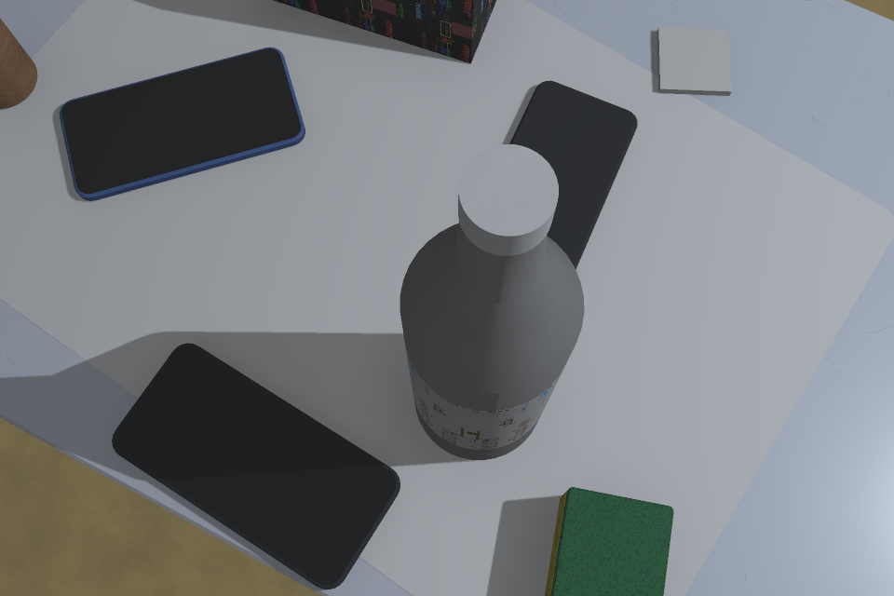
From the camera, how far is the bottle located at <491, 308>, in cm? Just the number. 35.0
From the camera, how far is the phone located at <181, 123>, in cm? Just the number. 62.4
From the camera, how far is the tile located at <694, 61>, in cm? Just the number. 64.0
